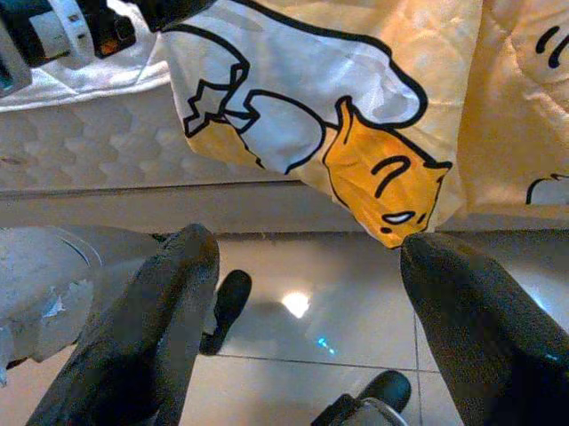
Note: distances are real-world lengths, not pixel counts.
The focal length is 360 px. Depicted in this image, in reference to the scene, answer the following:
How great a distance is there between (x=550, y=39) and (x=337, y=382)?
579 millimetres

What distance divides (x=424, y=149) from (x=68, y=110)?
14.62 inches

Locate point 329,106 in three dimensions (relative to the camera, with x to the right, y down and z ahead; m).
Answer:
(0.038, -0.089, 0.305)

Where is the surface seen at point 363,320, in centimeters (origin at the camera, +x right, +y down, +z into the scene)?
(14.1, 20.1, 64.6)

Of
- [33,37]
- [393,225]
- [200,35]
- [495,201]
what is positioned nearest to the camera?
[33,37]

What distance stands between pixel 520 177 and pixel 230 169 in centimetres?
33.1

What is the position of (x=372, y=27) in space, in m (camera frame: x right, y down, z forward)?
(0.061, -0.128, 0.248)

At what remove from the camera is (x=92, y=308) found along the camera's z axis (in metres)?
0.25

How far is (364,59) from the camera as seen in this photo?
0.862 feet

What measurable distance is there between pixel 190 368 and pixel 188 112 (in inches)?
11.79

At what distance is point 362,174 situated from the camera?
312 mm

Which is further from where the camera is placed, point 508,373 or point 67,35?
point 67,35

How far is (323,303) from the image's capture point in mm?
678

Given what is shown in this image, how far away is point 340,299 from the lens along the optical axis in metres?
0.67

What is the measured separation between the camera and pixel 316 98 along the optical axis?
30.2cm

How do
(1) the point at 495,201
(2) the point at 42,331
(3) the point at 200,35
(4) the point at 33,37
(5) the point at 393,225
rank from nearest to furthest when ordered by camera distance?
1. (4) the point at 33,37
2. (2) the point at 42,331
3. (3) the point at 200,35
4. (5) the point at 393,225
5. (1) the point at 495,201

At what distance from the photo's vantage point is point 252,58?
280 millimetres

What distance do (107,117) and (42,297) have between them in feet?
0.80

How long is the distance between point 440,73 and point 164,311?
236 mm

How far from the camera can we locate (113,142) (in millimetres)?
442

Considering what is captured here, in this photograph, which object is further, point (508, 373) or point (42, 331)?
point (42, 331)

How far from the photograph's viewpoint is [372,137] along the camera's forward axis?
0.29 metres

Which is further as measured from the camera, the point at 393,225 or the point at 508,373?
the point at 393,225
